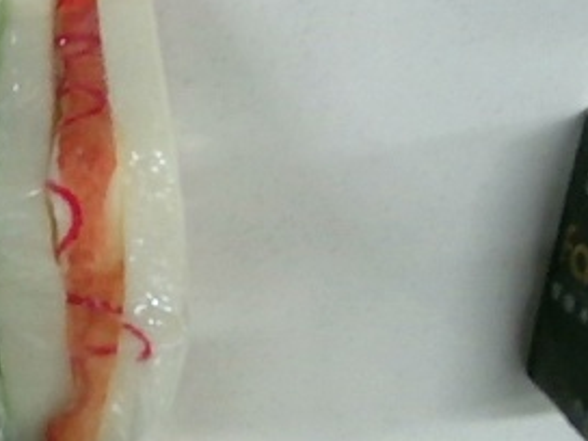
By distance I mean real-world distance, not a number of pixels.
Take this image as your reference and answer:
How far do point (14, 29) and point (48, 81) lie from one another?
0.013 metres

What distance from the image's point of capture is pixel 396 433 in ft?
0.788

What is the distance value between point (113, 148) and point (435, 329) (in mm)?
124

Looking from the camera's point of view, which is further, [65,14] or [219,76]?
[219,76]

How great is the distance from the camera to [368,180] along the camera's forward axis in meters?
0.215

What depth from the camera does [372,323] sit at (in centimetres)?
22.8

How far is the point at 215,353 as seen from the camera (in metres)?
0.222

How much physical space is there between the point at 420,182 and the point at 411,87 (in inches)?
0.97

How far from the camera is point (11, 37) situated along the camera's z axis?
0.138 metres

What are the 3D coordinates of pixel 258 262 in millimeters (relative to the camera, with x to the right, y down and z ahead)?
(-10, 10, 216)

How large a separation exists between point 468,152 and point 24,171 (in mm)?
123

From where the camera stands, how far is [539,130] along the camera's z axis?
0.220 metres

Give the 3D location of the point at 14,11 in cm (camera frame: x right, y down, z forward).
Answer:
(-5.0, -3.7, 14.1)

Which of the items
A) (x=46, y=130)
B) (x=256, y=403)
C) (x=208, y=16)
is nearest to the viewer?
(x=46, y=130)

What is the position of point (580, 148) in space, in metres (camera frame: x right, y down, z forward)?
(0.070, -0.019, 0.218)

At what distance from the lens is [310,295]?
0.222m

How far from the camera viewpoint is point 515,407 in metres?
0.245

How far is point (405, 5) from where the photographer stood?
20.3 cm

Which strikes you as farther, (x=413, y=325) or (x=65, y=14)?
(x=413, y=325)

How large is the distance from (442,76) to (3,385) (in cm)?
13.2

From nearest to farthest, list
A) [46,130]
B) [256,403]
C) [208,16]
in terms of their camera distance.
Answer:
[46,130] < [208,16] < [256,403]

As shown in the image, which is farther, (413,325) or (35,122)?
(413,325)

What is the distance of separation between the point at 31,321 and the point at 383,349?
124 mm
